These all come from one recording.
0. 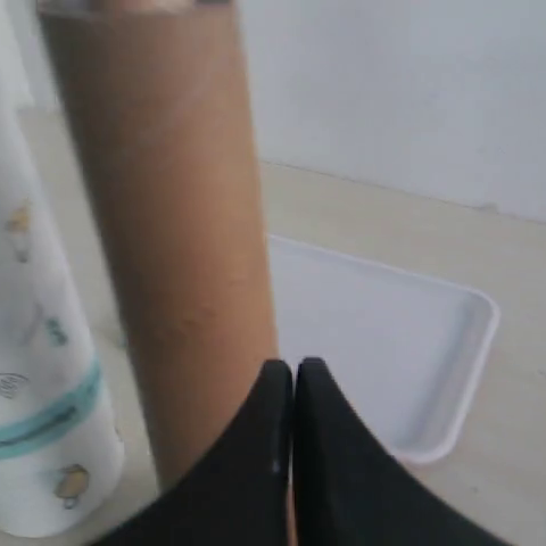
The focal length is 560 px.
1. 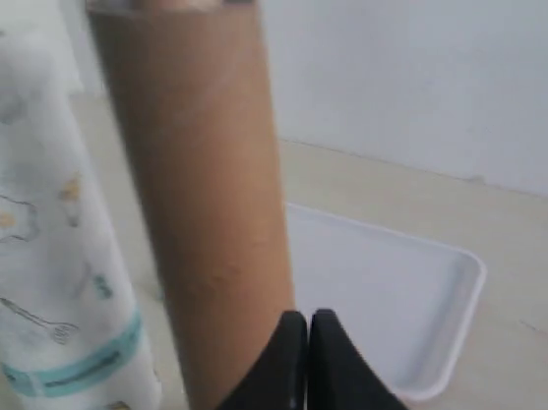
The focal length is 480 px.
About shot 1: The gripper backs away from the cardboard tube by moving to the right.
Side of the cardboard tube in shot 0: left.
